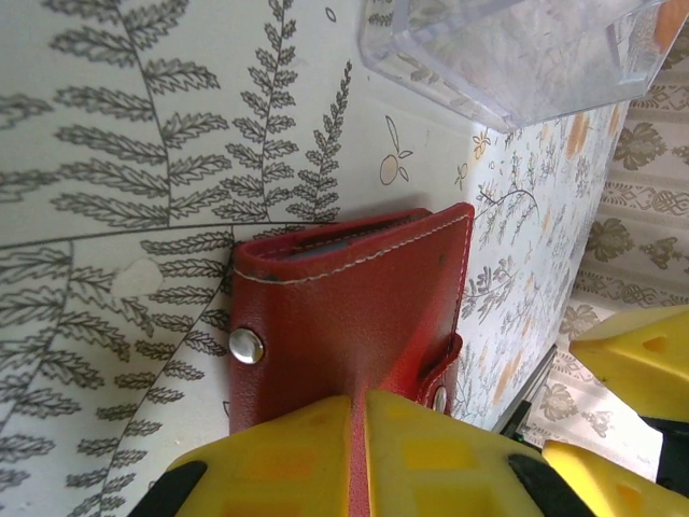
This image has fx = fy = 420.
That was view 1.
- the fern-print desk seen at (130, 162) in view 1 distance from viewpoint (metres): 0.055
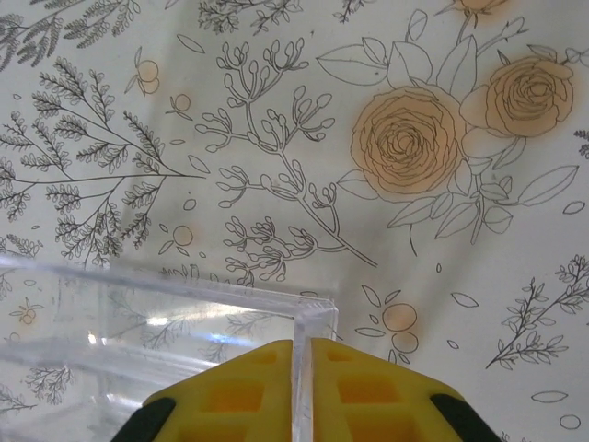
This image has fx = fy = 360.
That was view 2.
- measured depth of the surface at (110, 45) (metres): 0.150
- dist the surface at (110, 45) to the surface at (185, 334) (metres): 0.129
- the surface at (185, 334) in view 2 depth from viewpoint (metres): 0.161
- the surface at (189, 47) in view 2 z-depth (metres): 0.143
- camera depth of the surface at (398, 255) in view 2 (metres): 0.134
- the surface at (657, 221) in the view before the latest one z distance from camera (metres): 0.600
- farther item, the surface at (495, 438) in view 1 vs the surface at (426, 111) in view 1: surface at (426, 111) in view 1
